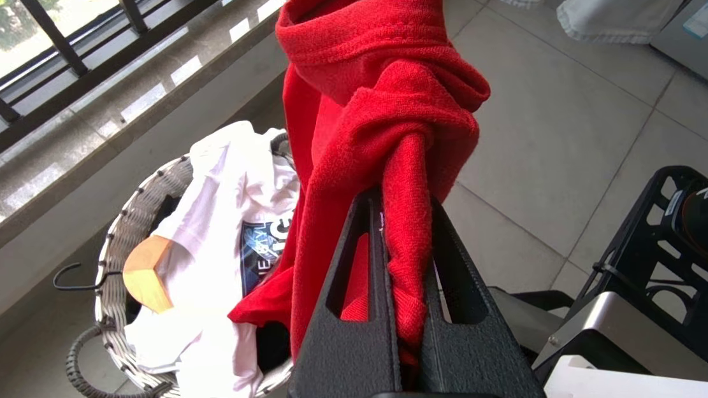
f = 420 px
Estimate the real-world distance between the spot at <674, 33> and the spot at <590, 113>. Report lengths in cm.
Approx. 37.5 cm
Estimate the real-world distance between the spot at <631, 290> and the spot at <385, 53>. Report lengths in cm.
Approx. 49.0 cm
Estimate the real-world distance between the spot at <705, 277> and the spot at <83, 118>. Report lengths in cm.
Approx. 97.0 cm
